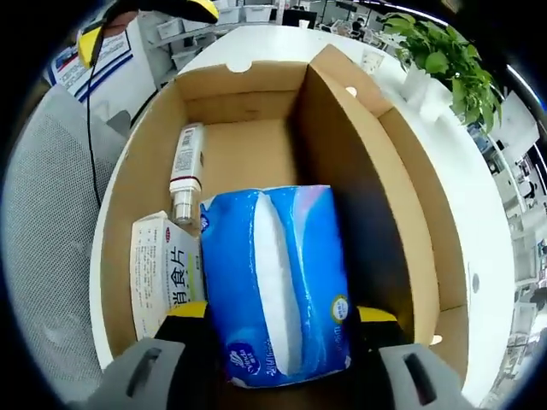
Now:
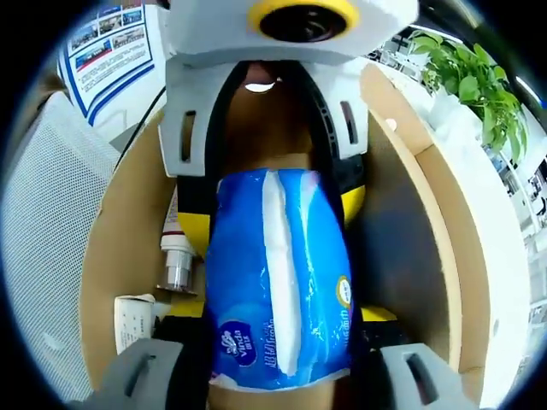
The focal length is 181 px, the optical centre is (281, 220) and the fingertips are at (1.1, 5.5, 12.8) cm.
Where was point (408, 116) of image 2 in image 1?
[368, 84]
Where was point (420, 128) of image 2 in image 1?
[381, 94]
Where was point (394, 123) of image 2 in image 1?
[354, 90]
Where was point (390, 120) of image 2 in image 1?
[349, 87]
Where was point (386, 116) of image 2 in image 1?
[346, 85]
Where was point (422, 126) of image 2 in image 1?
[382, 92]
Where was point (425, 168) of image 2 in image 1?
[389, 131]
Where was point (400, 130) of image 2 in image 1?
[360, 96]
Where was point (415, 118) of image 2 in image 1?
[375, 85]
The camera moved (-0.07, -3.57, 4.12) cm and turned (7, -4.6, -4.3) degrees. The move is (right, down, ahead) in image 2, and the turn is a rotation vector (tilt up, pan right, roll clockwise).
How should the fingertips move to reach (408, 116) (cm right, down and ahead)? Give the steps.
In image 1: (368, 84)
Lens distortion: too large to triangulate
Estimated depth ≈ 14.4 cm
Right of the camera ≈ 14.8 cm
Down from the camera ≈ -12.0 cm
From the fingertips = (right, down, depth) − fingertips = (14.8, -12.0, 14.4) − (1.1, 5.5, 12.8) = (13.7, -17.5, 1.6) cm
Between the fingers? no
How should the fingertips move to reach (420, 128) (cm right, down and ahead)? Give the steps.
In image 1: (381, 94)
Lens distortion: too large to triangulate
Estimated depth ≈ 15.5 cm
Right of the camera ≈ 17.7 cm
Down from the camera ≈ -11.6 cm
From the fingertips = (right, down, depth) − fingertips = (17.7, -11.6, 15.5) − (1.1, 5.5, 12.8) = (16.6, -17.1, 2.7) cm
Between the fingers? no
